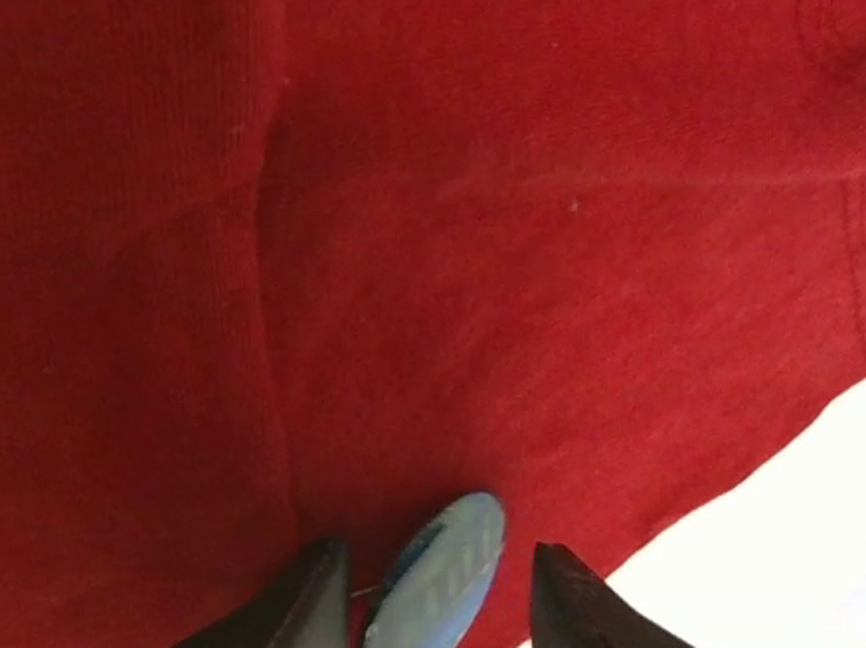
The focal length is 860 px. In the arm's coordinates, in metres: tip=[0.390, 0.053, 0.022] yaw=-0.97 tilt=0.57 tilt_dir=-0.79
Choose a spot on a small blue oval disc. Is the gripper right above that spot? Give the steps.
Small blue oval disc: pixel (443, 567)
Spot straight below the gripper: (435, 548)
Gap right in the image ≈ -0.001 m
Gap up in the image ≈ -0.001 m
Image right, in the arm's axes = (cos(yaw), sin(yaw)) = (cos(-0.97), sin(-0.97)) = (0.565, -0.825)
Image up, in the arm's axes = (-sin(yaw), cos(yaw)) = (0.825, 0.565)
Move = gap right * image right + gap up * image up = -0.001 * (0.565, -0.825) + (-0.001) * (0.825, 0.565) = (-0.001, 0.000) m
Target = tip + move = (0.390, 0.053) + (-0.001, 0.000) = (0.389, 0.053) m
Distance to move = sqrt((-0.001)^2 + 0.000^2) = 0.001 m
Lined up (within 0.02 m)? 0.001 < 0.02, so yes
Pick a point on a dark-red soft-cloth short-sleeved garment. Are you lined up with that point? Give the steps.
Dark-red soft-cloth short-sleeved garment: pixel (147, 271)
Spot straight below the gripper: (435, 548)
Gap right in the image ≈ -0.034 m
Gap up in the image ≈ 0.064 m
Image right, in the arm's axes = (cos(yaw), sin(yaw)) = (cos(-0.97), sin(-0.97)) = (0.565, -0.825)
Image up, in the arm's axes = (-sin(yaw), cos(yaw)) = (0.825, 0.565)
Move = gap right * image right + gap up * image up = -0.034 * (0.565, -0.825) + 0.064 * (0.825, 0.565) = (0.034, 0.064) m
Target = tip + move = (0.390, 0.053) + (0.034, 0.064) = (0.424, 0.117) m
Distance to move = sqrt(0.034^2 + 0.064^2) = 0.072 m
Lined up (within 0.02 m)? 0.072 >= 0.02, so no
